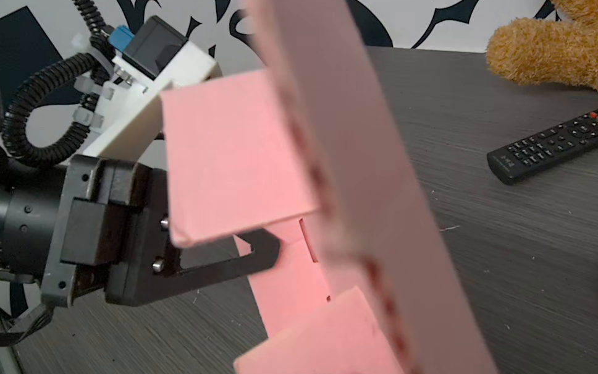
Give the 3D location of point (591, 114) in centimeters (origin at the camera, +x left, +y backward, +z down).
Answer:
(-33.0, -44.0, -7.7)

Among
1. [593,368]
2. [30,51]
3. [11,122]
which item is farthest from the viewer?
[30,51]

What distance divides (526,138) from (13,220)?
454mm

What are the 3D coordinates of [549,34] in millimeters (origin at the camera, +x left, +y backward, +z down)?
(-284, -442, -161)

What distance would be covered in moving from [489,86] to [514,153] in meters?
0.180

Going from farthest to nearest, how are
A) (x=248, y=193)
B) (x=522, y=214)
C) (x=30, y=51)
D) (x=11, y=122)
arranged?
(x=30, y=51) → (x=522, y=214) → (x=11, y=122) → (x=248, y=193)

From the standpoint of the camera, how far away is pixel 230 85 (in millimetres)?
103

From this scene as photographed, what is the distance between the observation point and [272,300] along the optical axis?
24.5 centimetres

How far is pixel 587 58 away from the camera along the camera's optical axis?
0.440 meters

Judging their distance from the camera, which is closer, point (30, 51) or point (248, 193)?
point (248, 193)

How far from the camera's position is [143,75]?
23.7 centimetres

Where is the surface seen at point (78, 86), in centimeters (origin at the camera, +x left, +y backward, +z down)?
(12.1, -23.9, -5.3)

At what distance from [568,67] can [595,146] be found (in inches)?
3.67

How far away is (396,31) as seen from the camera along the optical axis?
0.780 metres

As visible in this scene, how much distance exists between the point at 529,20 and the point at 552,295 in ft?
0.954

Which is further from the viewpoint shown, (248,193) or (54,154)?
(54,154)

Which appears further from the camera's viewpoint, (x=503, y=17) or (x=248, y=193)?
(x=503, y=17)

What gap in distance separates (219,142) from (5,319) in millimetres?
683

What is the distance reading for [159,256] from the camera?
0.226 m

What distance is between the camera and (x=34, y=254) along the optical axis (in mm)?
222

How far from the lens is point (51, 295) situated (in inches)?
7.67

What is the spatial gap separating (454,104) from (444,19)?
207mm

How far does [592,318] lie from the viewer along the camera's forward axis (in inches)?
12.17
